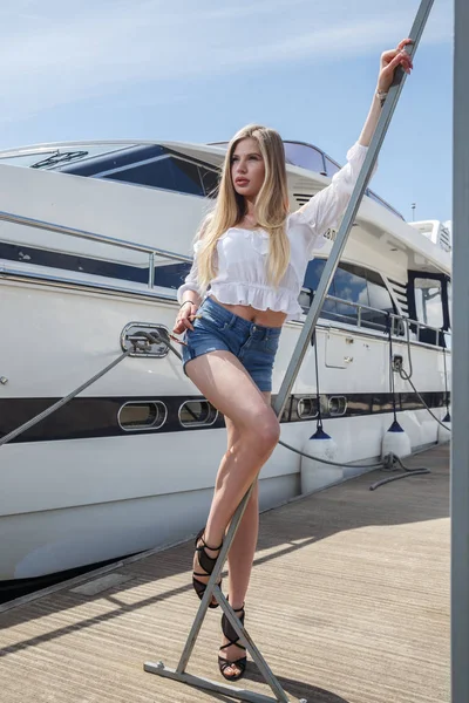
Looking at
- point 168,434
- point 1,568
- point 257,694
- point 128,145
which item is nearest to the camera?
point 257,694

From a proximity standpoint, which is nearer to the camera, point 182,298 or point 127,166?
point 182,298

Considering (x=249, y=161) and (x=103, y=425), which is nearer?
(x=249, y=161)

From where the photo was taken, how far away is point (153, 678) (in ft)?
7.32

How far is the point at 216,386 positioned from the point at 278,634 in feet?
4.20

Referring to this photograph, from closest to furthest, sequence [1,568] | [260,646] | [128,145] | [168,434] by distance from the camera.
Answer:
[260,646] → [1,568] → [168,434] → [128,145]

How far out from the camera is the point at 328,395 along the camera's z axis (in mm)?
6609

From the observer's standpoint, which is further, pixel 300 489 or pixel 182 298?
pixel 300 489

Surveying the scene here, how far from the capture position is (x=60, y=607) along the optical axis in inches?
117

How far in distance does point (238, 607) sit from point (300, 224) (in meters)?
1.24

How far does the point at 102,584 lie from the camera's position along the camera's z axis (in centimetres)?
332

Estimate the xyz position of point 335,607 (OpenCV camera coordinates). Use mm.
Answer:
(464, 1172, 3053)

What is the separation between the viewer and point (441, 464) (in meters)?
8.05

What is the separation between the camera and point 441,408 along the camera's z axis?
10352 mm

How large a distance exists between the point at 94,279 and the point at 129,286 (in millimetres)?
246

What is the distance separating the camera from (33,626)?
2.74m

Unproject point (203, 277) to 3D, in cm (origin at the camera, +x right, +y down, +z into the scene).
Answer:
(-10, -24, 215)

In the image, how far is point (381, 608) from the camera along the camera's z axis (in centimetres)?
304

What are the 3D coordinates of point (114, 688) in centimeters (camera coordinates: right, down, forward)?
(-39, 110, 217)

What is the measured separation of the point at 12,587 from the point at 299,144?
5266mm

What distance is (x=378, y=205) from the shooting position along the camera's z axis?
7691mm

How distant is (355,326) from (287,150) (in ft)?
6.54

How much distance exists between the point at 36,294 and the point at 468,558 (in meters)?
3.16
